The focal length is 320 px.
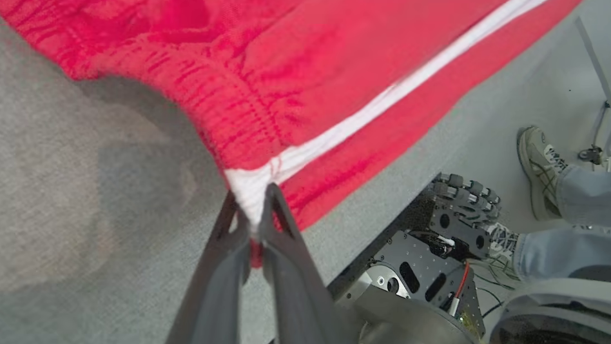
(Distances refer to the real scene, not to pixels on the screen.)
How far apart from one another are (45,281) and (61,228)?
0.024 metres

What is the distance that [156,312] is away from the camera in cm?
16.1

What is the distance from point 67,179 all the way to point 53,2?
0.079 meters

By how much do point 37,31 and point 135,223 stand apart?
98mm

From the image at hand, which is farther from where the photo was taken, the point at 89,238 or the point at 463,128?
the point at 463,128

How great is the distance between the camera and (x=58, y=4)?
0.386 feet

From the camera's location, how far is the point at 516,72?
0.331 m

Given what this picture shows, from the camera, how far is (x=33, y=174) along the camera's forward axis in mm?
127

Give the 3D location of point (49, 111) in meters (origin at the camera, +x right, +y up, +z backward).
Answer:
(-0.117, 0.027, -0.129)

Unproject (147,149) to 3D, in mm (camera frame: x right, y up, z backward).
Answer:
(-80, 11, -153)

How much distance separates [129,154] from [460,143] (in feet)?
0.869

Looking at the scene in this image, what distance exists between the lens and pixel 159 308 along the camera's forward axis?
16.2 centimetres

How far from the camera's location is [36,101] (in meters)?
0.126

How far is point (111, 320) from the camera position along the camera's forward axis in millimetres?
149

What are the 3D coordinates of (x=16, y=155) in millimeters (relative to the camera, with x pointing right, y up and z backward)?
(-127, 6, -123)

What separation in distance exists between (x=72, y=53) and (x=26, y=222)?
0.078 meters

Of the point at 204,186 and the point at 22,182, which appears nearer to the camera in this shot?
the point at 22,182

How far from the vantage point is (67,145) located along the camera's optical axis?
13.4 centimetres

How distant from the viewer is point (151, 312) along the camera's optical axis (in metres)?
0.159

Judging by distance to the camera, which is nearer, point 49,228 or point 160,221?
point 49,228

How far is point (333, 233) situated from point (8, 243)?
177 millimetres
